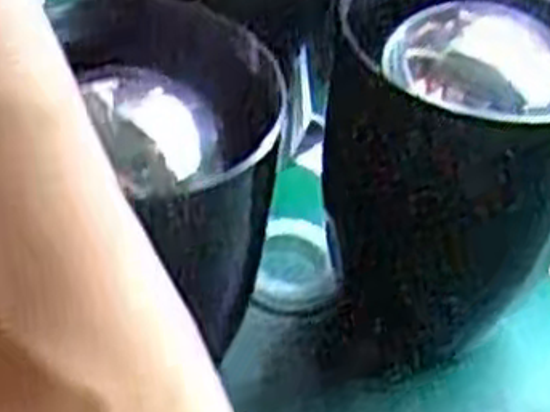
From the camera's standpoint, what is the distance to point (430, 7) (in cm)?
55.9

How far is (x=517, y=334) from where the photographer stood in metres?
0.64

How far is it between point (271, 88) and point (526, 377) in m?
0.23

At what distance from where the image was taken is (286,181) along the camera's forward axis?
0.71 m

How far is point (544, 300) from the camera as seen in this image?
2.166 feet

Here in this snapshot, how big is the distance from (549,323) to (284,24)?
0.22 meters

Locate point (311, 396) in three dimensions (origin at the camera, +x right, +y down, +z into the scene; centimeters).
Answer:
(1.7, 9.3, 58.8)

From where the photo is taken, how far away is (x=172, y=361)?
243 mm

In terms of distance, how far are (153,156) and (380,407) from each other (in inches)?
7.55

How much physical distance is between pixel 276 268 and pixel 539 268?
137 mm

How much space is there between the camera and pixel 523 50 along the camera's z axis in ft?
1.77

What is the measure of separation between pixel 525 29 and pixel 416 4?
0.05 m

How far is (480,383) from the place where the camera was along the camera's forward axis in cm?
60.8

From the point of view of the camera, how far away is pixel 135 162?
19.02 inches

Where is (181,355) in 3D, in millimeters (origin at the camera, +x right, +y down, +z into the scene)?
(-19, 31, 245)

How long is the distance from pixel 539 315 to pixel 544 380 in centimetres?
4.3

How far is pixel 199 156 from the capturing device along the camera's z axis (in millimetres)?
492

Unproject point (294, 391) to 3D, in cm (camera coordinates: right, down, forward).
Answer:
(0.9, 9.0, 58.4)
